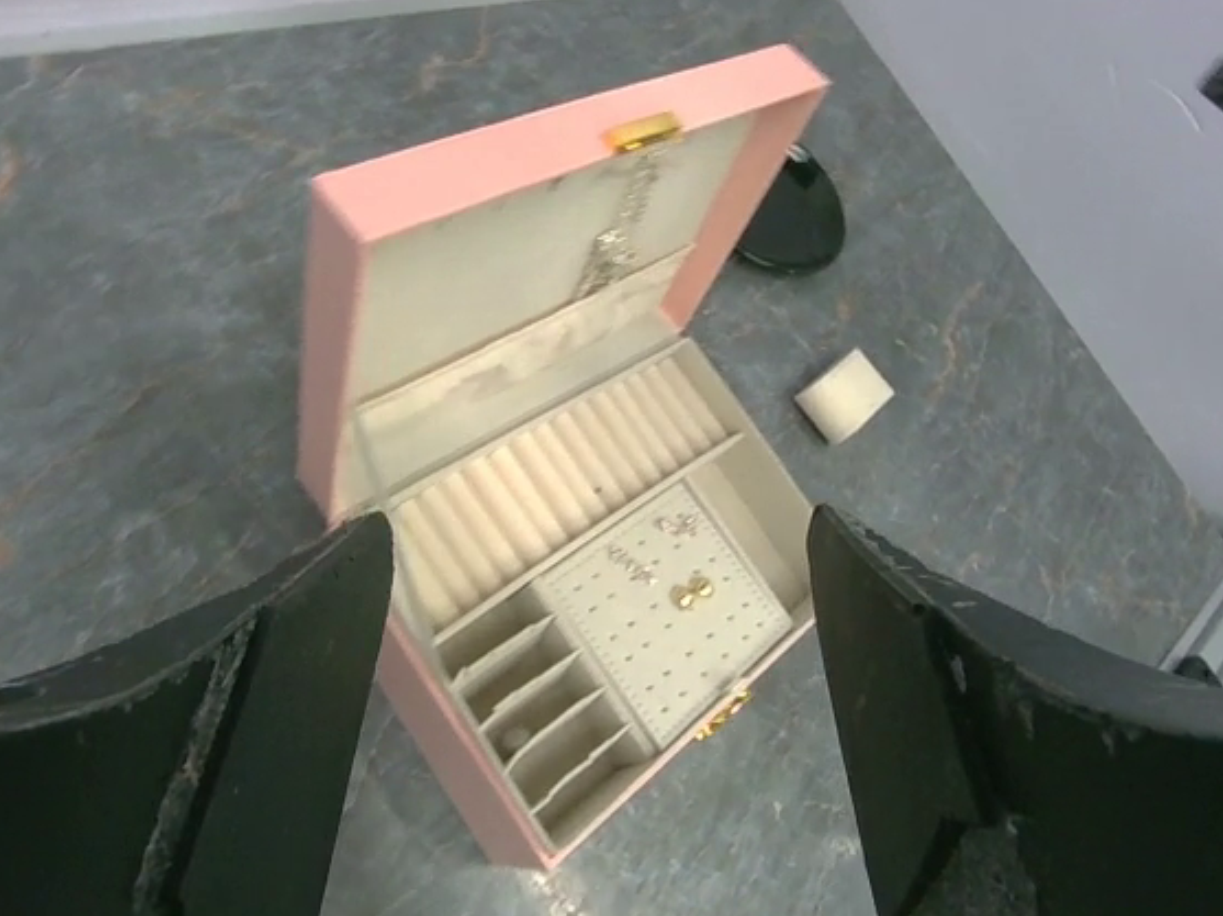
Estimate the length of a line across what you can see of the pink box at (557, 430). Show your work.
Physical size ≈ 29.7 cm
Edges: (545, 867), (567, 105)
Apparent size = √((567 - 545)² + (867 - 105)²) = 762 px
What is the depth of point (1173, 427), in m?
0.830
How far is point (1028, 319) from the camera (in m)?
0.796
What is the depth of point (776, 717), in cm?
51.4
